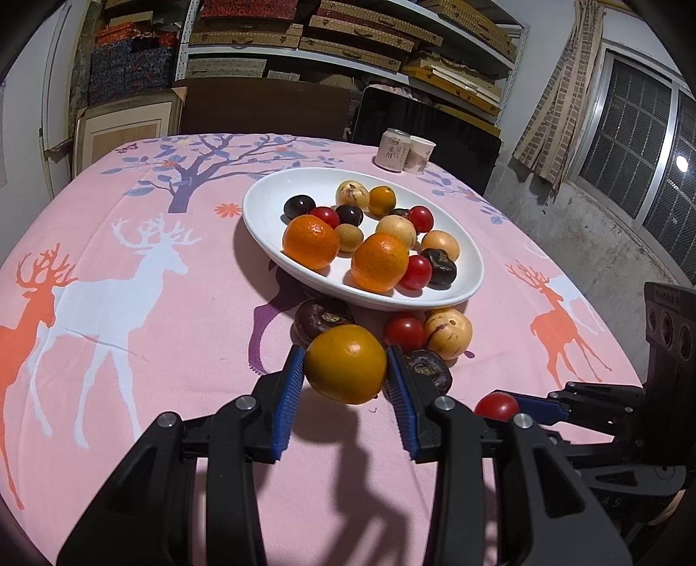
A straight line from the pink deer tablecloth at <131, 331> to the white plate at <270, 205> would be 188mm long.
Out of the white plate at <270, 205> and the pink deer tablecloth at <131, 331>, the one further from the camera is the white plate.
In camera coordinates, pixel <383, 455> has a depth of 131mm.
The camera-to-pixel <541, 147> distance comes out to 1070mm.
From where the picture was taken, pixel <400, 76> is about 1092mm away.
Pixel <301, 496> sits 104mm from the camera.
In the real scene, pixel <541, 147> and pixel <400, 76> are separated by 901mm, point to point.
